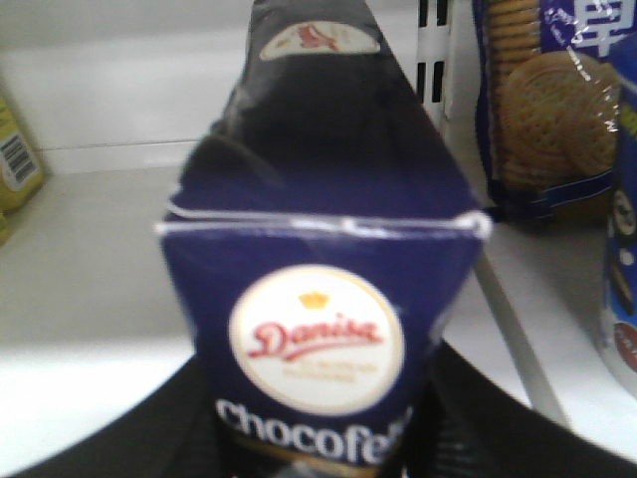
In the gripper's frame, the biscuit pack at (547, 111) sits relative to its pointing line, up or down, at 4 centimeters up.
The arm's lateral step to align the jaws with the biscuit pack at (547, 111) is 10 centimeters right.
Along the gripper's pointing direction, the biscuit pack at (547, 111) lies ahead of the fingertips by 13 centimeters.
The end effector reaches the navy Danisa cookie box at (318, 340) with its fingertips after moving 0 centimeters left, 4 centimeters up and 5 centimeters back.
